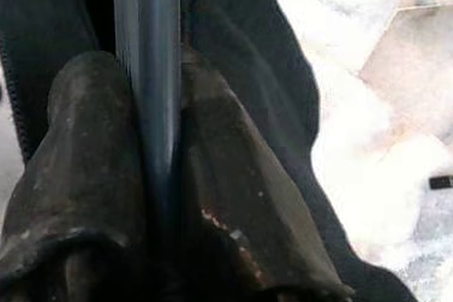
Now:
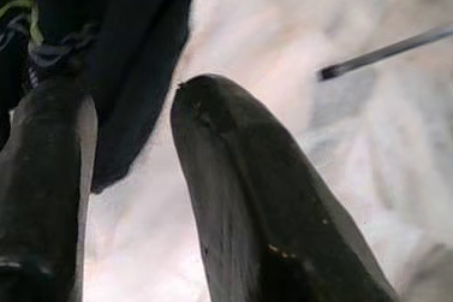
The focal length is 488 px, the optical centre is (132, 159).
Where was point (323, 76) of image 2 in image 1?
[433, 185]
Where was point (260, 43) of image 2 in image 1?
[367, 141]
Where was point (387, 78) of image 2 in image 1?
out of view
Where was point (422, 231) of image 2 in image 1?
out of view
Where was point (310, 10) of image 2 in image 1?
[426, 112]
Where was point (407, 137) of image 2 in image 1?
out of view
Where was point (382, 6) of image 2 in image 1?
out of view
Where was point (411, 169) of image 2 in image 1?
out of view
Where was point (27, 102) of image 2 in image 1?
on the gripper
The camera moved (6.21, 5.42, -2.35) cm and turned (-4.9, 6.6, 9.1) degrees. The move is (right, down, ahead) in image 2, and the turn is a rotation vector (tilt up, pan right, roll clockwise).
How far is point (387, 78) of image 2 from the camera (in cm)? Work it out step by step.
In image 1: out of view, so can't triangulate
Depth ≈ 99.4 cm
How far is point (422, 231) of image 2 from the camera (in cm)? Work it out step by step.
In image 1: out of view, so can't triangulate
Depth ≈ 96.8 cm
